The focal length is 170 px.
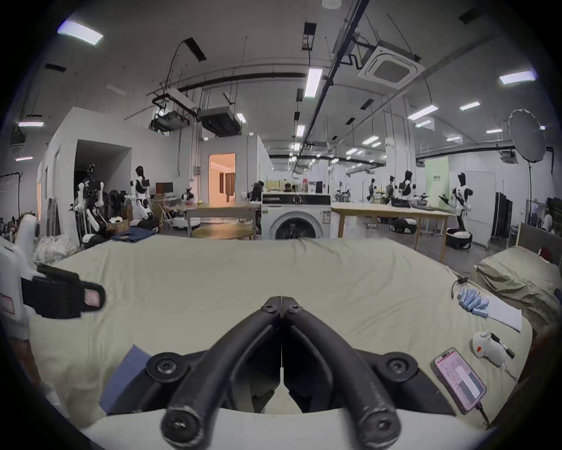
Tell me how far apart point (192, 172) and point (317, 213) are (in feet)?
18.95

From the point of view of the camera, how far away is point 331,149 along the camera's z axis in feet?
24.60

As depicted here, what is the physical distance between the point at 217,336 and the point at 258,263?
386mm

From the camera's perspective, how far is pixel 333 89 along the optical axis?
198.28 inches

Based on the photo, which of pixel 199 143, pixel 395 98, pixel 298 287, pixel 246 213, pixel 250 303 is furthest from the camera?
pixel 199 143

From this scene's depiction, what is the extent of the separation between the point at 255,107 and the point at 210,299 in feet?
28.67

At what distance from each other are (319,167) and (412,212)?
22.268 ft

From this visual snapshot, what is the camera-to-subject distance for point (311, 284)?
49.2cm

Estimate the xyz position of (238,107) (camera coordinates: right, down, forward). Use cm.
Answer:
(-204.6, -569.0, 661.8)

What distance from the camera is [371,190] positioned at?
5.82m

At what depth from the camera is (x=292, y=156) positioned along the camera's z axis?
24.746 ft

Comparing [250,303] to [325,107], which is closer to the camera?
[250,303]

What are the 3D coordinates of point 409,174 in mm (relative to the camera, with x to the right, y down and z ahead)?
(3201, -1254, 3224)

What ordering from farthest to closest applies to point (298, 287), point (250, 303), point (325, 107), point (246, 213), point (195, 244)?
point (325, 107), point (246, 213), point (195, 244), point (298, 287), point (250, 303)

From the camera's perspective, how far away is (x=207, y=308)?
0.36 meters

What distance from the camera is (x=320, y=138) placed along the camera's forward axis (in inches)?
311.30

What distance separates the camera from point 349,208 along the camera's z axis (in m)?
1.36

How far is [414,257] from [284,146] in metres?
8.36

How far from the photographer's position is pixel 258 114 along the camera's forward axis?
7368 millimetres

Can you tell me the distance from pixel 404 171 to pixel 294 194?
616.1 cm

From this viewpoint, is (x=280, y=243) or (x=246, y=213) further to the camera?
(x=246, y=213)

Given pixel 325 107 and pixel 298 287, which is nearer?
pixel 298 287

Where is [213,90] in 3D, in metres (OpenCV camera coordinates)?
(-2.732, -5.461, 4.974)
